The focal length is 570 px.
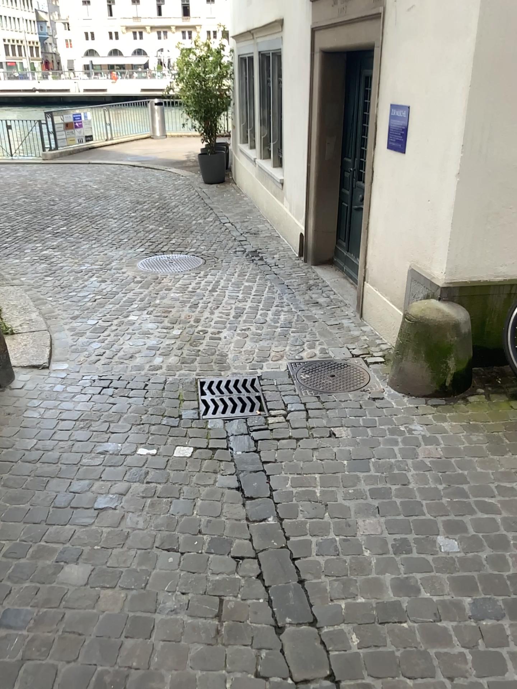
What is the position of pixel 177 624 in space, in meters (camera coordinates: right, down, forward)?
(-0.26, 0.92, 1.84)

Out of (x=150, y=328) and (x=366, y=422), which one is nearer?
(x=366, y=422)

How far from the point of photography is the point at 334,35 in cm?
440

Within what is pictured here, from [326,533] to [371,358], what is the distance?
5.91 feet

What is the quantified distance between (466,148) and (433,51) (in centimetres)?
58

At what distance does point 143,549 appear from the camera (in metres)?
2.16

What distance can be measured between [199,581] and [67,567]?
477 mm

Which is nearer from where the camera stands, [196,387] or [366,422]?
[366,422]

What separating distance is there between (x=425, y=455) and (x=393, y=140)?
2.06 metres

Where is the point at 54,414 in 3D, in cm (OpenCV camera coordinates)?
(-111, 42, 312)

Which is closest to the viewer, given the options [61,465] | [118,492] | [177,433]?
[118,492]

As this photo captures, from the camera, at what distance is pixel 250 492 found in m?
2.51

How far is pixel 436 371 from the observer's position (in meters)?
3.22

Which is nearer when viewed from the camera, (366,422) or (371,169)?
(366,422)

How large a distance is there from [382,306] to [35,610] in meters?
3.01

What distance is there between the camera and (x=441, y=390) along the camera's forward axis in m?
3.27

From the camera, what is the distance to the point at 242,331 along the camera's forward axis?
14.2ft

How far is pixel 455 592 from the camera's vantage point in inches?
75.4

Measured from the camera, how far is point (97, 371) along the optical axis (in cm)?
364

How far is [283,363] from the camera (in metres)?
3.82

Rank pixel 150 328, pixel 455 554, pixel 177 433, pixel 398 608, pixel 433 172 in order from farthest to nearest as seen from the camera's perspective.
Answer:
1. pixel 150 328
2. pixel 433 172
3. pixel 177 433
4. pixel 455 554
5. pixel 398 608

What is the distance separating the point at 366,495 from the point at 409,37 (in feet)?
8.58

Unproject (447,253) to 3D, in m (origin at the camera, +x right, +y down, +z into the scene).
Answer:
(1.08, -0.48, 3.27)
